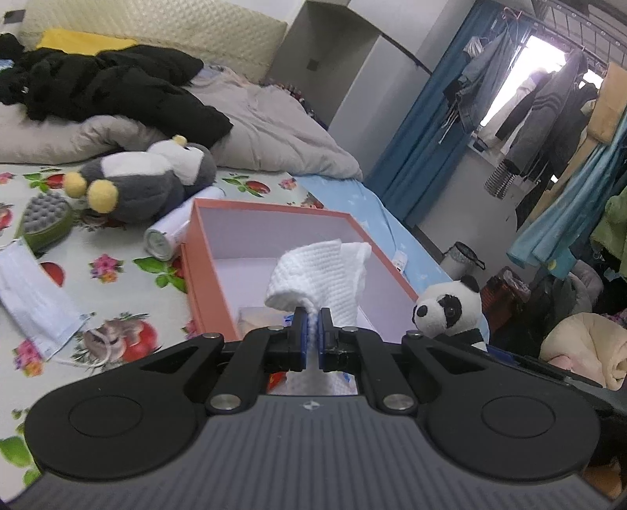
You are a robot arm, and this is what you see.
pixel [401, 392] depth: 6.3 centimetres
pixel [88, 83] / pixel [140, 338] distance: 63.5 centimetres
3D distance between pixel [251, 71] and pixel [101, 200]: 184.5 centimetres
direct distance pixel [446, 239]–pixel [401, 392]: 253.7 centimetres
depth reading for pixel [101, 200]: 34.0 centimetres
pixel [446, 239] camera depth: 233.7 centimetres
